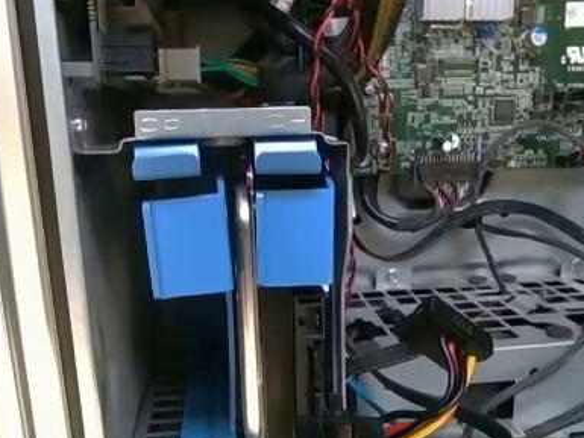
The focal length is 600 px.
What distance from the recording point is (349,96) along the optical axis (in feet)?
0.726

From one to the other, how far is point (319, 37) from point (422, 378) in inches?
5.34

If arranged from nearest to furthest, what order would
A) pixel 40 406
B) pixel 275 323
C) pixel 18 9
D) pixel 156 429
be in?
pixel 275 323 < pixel 156 429 < pixel 18 9 < pixel 40 406

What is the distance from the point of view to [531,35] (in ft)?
0.968

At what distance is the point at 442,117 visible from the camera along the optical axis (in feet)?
0.986

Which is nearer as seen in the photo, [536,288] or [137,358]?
[137,358]

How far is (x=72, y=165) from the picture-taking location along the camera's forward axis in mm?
141

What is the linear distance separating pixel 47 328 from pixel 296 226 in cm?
21.4

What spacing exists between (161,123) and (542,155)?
227 millimetres

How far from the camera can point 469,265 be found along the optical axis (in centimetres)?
32.7

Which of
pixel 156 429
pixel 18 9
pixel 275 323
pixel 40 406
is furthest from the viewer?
pixel 40 406

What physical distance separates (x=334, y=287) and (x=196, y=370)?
0.133 metres

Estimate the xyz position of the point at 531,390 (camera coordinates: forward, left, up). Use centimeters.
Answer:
(24.2, -9.9, -7.1)

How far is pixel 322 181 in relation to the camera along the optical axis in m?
0.163

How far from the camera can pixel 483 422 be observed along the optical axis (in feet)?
0.654

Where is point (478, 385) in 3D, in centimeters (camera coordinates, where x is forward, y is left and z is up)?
(23.9, -7.6, -6.8)

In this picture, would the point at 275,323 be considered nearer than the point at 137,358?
Yes

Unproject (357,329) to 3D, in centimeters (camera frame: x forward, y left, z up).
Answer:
(26.0, -2.9, -4.9)

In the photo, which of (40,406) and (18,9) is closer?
(18,9)

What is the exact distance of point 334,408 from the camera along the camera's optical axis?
176 mm

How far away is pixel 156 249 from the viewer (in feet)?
0.514

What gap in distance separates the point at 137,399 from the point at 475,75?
21.7 cm

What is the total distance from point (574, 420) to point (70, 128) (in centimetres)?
21.4
